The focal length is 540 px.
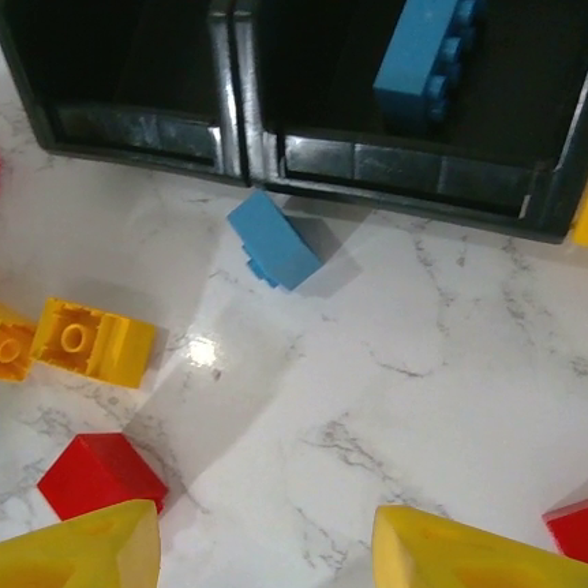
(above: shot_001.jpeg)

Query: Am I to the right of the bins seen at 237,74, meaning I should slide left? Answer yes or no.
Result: yes
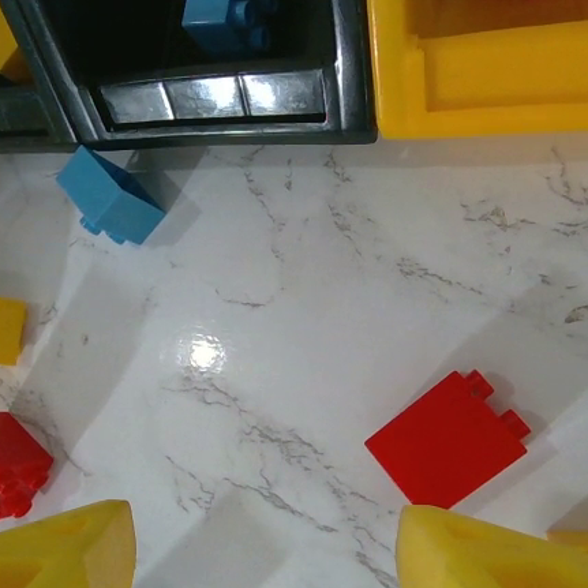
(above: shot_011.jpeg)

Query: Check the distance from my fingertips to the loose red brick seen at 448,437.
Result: 4 inches
